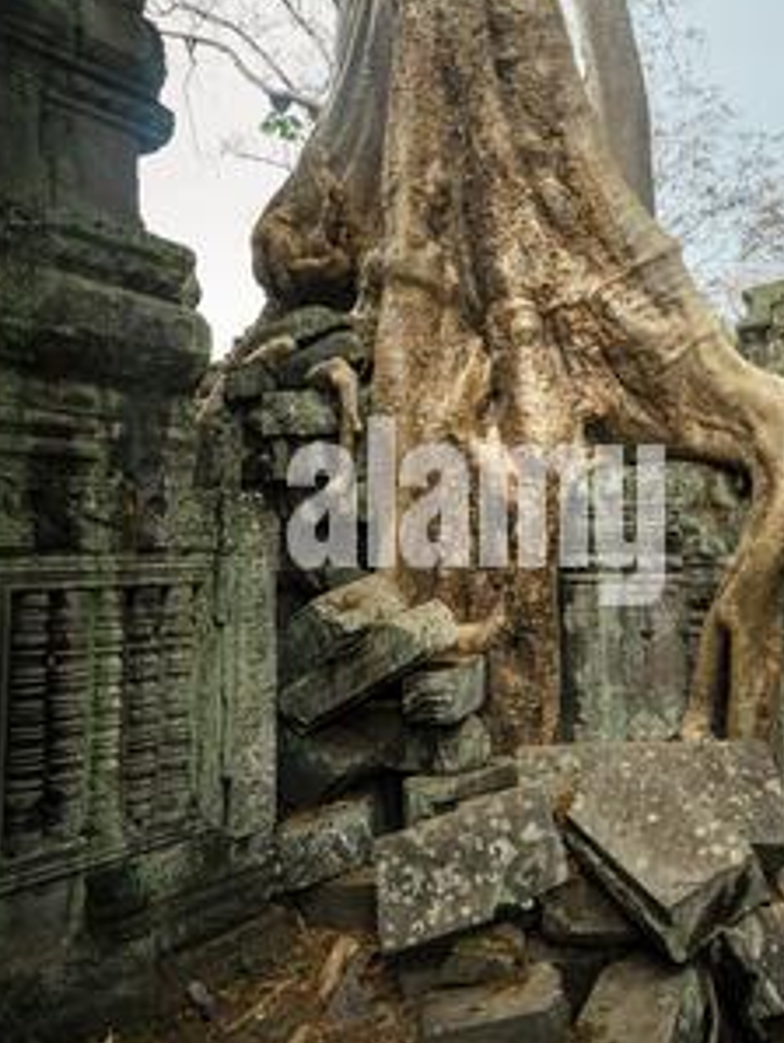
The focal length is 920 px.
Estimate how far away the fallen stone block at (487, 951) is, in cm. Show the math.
Edges: (441, 970), (525, 942)
True span ≈ 24.6 cm
Span in the image = √((525 − 441)² + (970 − 942)²) = 89 px
Depth = focal length × true span / span in the image = 920 × 24.6 / 89 = 254.3 cm
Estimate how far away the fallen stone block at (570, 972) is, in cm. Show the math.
Edges: (531, 948), (617, 948)
True span ≈ 23.9 cm
Span in the image = 617 − 531 = 86 px
Depth = focal length × true span / span in the image = 920 × 23.9 / 86 = 255.7 cm
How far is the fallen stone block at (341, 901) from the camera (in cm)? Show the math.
Edges: (296, 902), (376, 902)
True span ≈ 26.2 cm
Span in the image = 376 − 296 = 80 px
Depth = focal length × true span / span in the image = 920 × 26.2 / 80 = 301.3 cm
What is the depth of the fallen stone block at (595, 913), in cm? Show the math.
Edges: (541, 929), (637, 929)
True span ≈ 26.9 cm
Span in the image = 637 − 541 = 96 px
Depth = focal length × true span / span in the image = 920 × 26.9 / 96 = 257.8 cm
